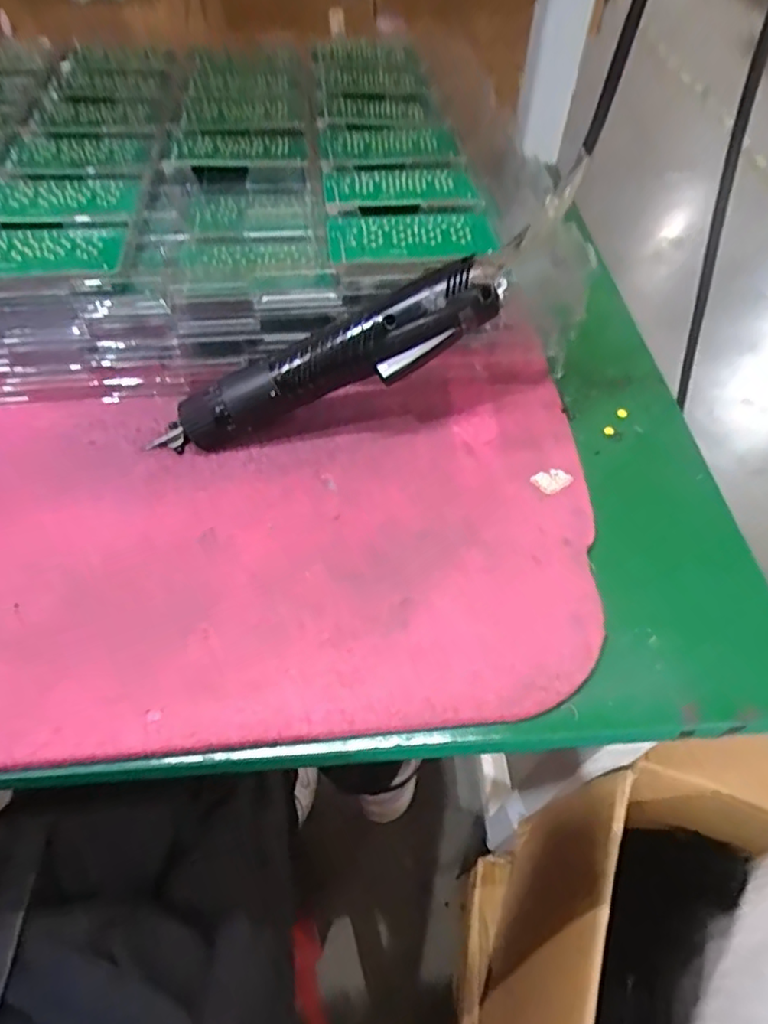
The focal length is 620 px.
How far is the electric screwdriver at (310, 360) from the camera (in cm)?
36.0
